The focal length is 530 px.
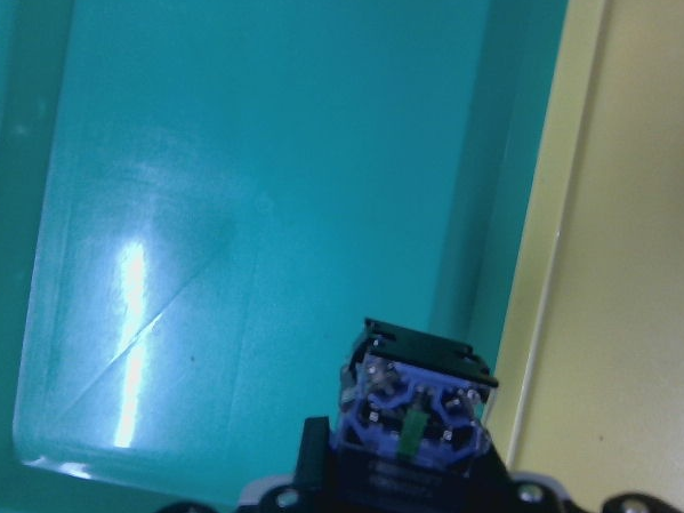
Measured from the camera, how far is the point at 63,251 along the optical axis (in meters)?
0.256

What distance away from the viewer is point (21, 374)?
0.857 ft

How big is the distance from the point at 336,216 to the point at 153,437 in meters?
0.140

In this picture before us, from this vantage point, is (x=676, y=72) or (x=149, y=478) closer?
(x=676, y=72)

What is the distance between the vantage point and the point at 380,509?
120mm

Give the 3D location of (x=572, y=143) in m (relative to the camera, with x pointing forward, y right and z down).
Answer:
(0.216, 0.094, -0.046)

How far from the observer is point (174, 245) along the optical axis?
25.4 cm

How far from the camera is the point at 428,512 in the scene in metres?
0.118

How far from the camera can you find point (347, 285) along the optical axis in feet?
0.828

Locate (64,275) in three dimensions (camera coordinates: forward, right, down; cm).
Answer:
(25.7, -13.3, 0.9)

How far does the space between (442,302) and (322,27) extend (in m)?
0.139

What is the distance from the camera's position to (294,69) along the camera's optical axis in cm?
24.6

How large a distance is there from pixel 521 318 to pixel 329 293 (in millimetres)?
88

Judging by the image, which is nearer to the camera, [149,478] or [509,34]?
[509,34]

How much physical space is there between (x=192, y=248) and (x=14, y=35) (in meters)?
0.118

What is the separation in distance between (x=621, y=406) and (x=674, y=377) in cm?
2.8

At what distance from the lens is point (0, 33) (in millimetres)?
228

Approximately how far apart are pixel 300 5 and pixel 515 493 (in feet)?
0.720

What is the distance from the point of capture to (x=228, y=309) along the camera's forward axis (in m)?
0.256

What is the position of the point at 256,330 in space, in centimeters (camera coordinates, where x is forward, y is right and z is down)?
(25.6, -4.1, 3.6)
